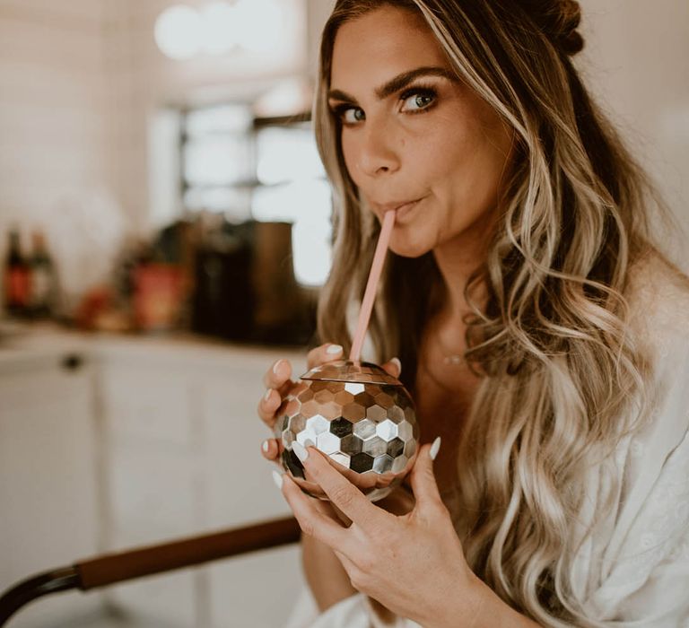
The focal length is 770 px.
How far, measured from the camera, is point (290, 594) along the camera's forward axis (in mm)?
2031

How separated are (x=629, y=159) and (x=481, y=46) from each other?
302 mm

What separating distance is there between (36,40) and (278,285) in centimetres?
175

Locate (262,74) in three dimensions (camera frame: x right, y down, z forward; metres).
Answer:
(-0.32, -0.92, 2.99)

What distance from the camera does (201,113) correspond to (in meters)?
3.31

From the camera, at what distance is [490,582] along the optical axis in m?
1.00

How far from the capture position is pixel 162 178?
3398 millimetres

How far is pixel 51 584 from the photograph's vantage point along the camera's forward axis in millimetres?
1155

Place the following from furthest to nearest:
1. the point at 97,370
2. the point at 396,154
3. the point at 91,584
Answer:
1. the point at 97,370
2. the point at 91,584
3. the point at 396,154

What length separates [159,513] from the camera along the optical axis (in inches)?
90.6

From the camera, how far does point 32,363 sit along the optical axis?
2184mm

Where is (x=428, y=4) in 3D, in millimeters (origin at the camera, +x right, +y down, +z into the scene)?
(96, -355, 886)

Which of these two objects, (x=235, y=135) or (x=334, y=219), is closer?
(x=334, y=219)

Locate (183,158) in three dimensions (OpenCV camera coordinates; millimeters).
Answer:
(-709, -685, 3404)

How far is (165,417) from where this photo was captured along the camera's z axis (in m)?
2.22

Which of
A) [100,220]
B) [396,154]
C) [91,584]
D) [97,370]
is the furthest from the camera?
[100,220]

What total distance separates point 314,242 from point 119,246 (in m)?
1.07

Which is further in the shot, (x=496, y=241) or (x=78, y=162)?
(x=78, y=162)

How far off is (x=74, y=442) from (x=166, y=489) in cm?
32

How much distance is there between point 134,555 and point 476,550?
53 centimetres

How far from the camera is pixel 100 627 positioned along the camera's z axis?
244 cm

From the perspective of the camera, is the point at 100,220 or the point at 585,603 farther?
the point at 100,220

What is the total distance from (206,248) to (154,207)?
120 cm
